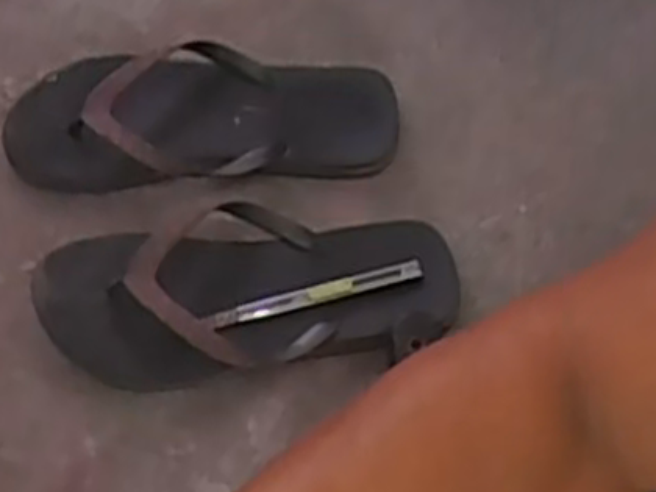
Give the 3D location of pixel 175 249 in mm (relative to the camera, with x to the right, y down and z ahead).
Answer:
(-99, 2, 692)

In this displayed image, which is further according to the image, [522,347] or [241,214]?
[241,214]

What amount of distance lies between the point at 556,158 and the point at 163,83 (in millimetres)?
290

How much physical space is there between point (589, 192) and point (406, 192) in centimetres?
13.2

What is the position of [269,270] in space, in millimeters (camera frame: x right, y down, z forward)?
(-39, 17, 715)

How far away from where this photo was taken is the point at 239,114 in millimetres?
759

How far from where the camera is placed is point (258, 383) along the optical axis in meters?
0.671

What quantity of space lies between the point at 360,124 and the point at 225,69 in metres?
0.105

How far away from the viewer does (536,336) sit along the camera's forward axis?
356 millimetres

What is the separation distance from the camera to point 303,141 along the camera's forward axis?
0.756m

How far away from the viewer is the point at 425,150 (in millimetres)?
779

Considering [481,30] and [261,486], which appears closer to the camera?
[261,486]

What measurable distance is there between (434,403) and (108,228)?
415 mm

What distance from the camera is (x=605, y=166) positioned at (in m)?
0.793

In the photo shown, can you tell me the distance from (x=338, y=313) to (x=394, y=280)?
0.157 ft

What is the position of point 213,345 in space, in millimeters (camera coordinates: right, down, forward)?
(-71, 62, 658)

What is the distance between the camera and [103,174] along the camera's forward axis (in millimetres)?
717

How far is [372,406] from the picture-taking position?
35.1 centimetres

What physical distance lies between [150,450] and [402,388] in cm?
33.9

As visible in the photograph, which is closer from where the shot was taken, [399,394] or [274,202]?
[399,394]

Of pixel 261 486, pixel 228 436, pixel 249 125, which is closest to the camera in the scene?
pixel 261 486

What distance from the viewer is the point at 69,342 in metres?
0.680

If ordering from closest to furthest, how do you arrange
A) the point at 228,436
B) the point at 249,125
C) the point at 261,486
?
the point at 261,486, the point at 228,436, the point at 249,125
